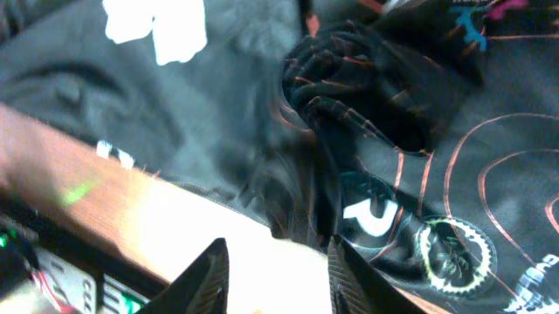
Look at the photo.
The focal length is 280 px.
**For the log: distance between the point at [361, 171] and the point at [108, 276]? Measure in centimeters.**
25

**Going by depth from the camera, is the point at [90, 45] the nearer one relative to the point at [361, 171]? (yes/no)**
No

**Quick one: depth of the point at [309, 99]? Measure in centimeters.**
15

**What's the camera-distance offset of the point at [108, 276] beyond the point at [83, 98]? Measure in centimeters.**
8

